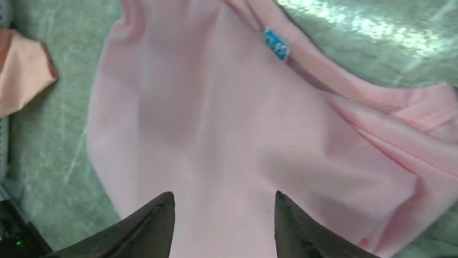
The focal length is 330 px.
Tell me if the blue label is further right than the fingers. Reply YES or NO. YES
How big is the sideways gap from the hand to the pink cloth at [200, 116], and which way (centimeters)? 1.6 centimetres to the left
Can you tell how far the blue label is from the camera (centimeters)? about 19.1 centimetres
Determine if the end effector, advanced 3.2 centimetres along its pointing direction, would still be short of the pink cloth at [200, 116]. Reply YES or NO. YES
